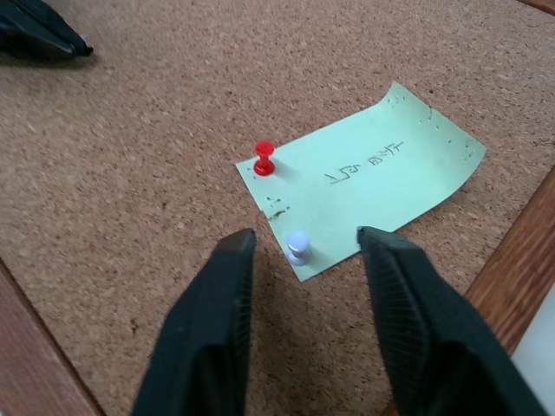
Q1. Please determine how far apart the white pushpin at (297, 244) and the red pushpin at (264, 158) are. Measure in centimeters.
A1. The direct distance between the white pushpin at (297, 244) and the red pushpin at (264, 158) works out to 3.4 cm.

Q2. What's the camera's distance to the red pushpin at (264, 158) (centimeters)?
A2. From the lens, the red pushpin at (264, 158) is about 12.1 cm away.

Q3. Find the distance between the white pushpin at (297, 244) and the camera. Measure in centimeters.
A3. In this image, the depth of the white pushpin at (297, 244) is roughly 10.7 cm.

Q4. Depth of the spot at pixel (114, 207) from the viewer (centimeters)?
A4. The camera sees the spot at pixel (114, 207) at a depth of 11.9 cm.

